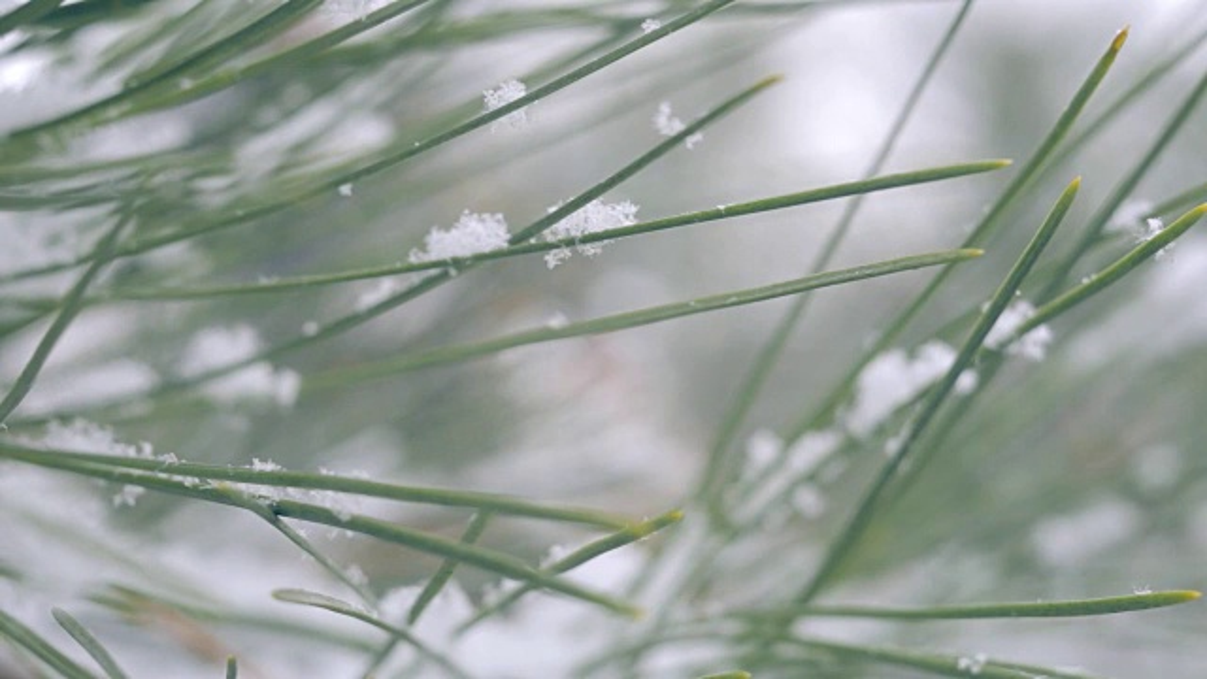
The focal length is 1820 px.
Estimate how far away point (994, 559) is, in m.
0.168
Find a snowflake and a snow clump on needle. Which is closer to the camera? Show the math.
Snowflake: pixel (464, 238), depth ≈ 11.3 cm
Snow clump on needle: pixel (900, 383), depth ≈ 14.1 cm
Comparison: 11.3 < 14.1
Closer: snowflake
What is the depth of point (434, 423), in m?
0.192
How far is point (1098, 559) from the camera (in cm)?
17.1
